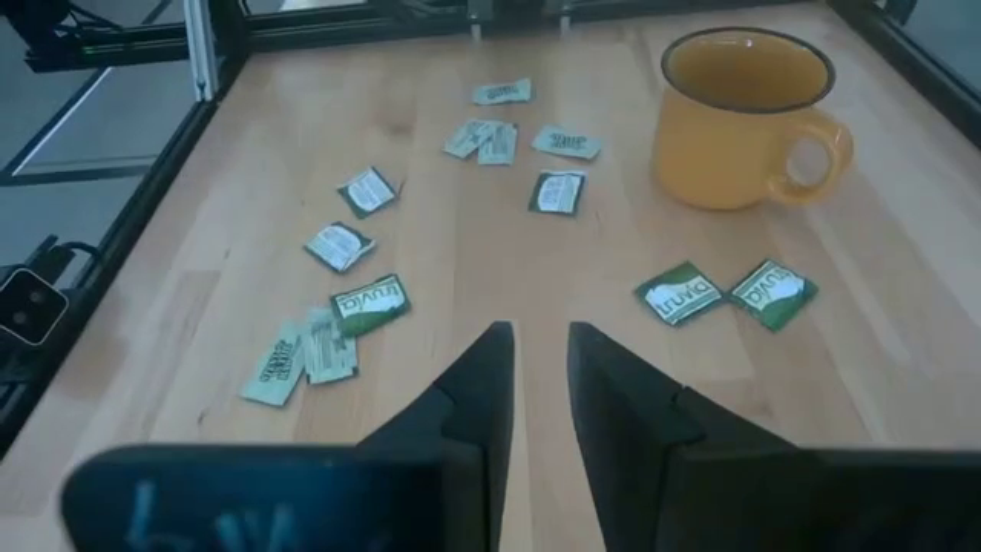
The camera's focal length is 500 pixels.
1. Up or down from the gripper's aim in the wrist cam: how far to the mug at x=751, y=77 in cm? No need to be exact. Answer in JSON. Use signs: + is up.
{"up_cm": 7}
2. How far apart are the fingertips and the pale green packet at x=679, y=293 in cm? No need to be exact. Answer in JSON.
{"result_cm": 26}
3. How far forward along the gripper's pointing direction does the mug sit relative to the gripper's fingertips in cm? No need to be exact. Answer in JSON.
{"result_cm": 31}
